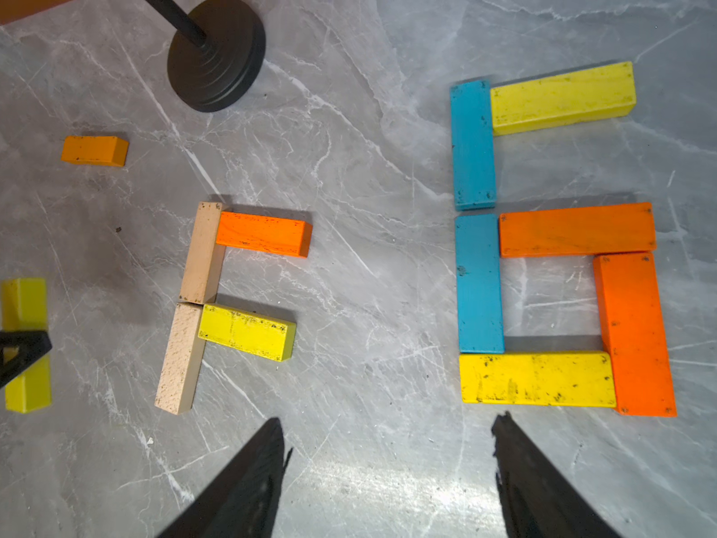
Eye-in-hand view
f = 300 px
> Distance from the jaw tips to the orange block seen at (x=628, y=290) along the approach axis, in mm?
99 mm forward.
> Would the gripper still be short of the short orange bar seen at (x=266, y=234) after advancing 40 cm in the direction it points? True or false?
false
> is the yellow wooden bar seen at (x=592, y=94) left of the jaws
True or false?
false
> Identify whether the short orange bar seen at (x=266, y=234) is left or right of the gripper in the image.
Left, judging by the image.
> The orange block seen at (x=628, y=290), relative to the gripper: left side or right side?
Pretty sure it's right.
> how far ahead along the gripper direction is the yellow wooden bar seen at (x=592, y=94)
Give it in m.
Roughly 0.171 m ahead of the tips.
